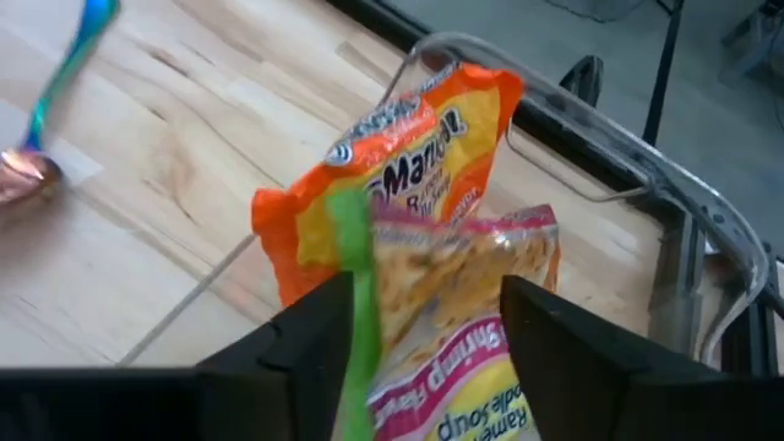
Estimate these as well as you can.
move needed by the fingertips to reach the blue iridescent spoon at (31, 175), gripper frame
In inches, please.
Answer:
Move the gripper 7.1 inches to the left, 0.4 inches up and 3.3 inches forward.
